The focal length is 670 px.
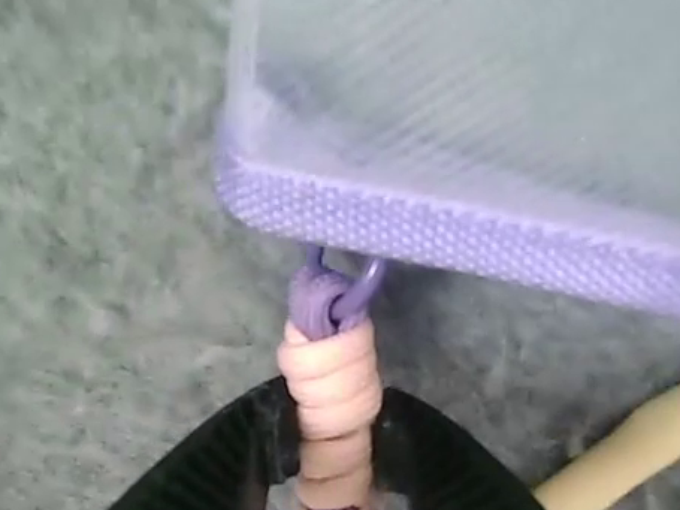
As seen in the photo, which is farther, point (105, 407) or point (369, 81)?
point (105, 407)

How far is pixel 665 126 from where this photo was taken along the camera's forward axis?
0.106 meters

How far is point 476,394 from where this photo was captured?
5.19 inches

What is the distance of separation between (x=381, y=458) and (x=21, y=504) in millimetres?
101

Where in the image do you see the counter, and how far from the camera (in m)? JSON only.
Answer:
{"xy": [39, 234], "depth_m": 0.135}

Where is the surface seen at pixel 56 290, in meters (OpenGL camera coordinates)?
(-0.057, -0.007, -0.140)

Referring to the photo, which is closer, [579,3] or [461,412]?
[579,3]

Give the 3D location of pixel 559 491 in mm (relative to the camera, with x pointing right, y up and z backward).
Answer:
(45, -48, -133)

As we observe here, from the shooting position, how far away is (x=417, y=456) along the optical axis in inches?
4.22

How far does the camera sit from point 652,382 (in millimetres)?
124

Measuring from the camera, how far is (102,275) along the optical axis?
136 millimetres

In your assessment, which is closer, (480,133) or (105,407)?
(480,133)

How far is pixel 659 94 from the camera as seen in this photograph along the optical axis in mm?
104

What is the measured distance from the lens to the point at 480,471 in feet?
0.333

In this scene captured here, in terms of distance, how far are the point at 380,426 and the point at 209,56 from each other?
0.228 ft

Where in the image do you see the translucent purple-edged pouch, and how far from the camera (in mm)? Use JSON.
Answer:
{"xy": [561, 84], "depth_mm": 106}

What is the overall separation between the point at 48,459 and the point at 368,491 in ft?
0.275

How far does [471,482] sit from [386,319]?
0.126 feet

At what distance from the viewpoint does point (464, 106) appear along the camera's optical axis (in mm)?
110
